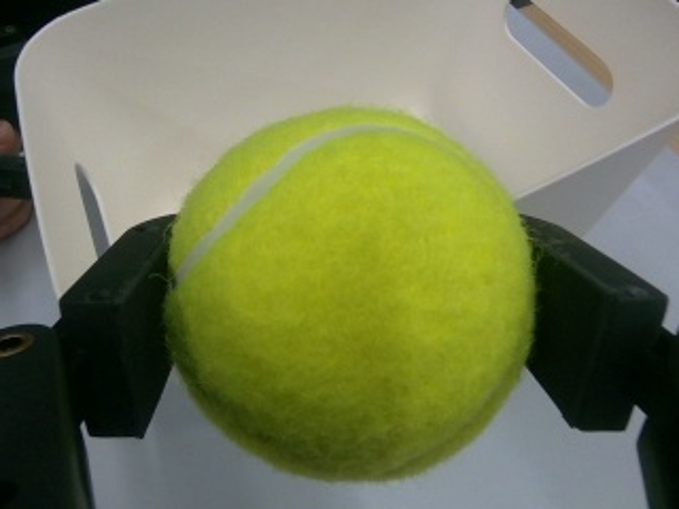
the yellow-green tennis ball at column 351, row 289 depth from viewpoint (centimetres) = 7.0
additional distance the white plastic bin at column 179, row 88 beyond the point at column 425, row 302 (centimetres) = 19.3
Euclidean distance the yellow-green tennis ball at column 351, row 289 to the point at column 71, row 255 (centimetres) = 13.2
the point at column 633, row 469 vs the point at column 71, row 255 depth delta (centimetres) = 8.6
